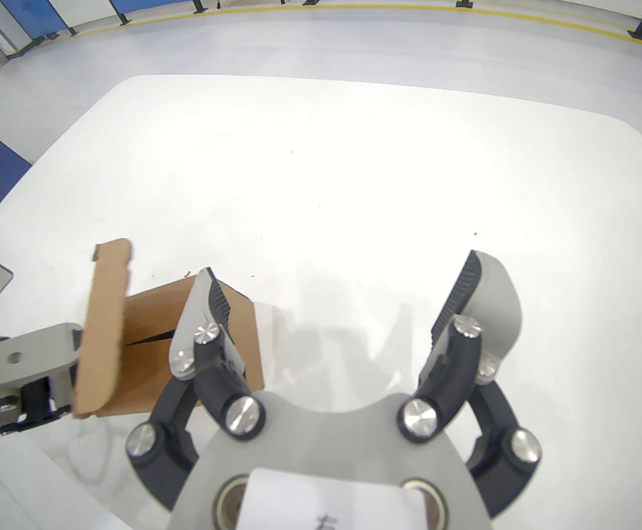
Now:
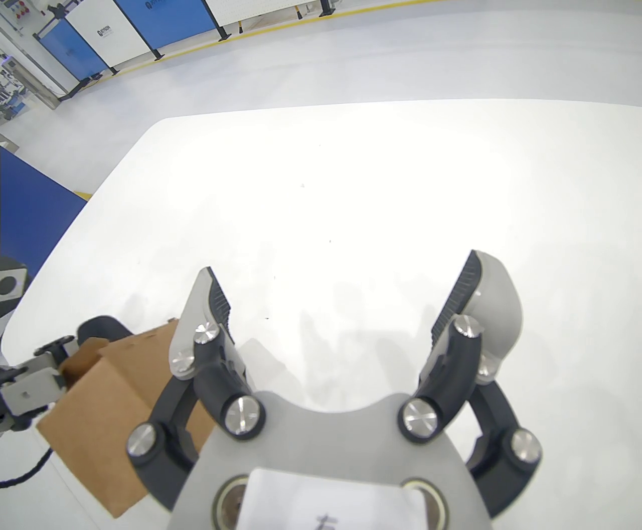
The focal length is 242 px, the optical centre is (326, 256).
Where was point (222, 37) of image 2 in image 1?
[198, 10]
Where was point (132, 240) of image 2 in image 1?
[96, 195]
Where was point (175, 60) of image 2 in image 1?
[142, 27]
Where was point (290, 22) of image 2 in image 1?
[271, 6]
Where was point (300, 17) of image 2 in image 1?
[282, 2]
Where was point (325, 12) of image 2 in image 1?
[309, 1]
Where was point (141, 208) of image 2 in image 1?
[108, 162]
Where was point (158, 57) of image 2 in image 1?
[124, 22]
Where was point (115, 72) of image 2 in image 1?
[74, 33]
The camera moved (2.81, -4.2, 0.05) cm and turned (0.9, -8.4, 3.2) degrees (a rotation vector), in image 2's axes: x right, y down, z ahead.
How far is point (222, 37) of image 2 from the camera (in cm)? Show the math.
In image 1: (198, 10)
Lens distortion: too large to triangulate
Depth by eye ≈ 312.2 cm
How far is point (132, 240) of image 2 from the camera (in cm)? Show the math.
In image 1: (96, 195)
Lens distortion: too large to triangulate
Depth by eye ≈ 39.1 cm
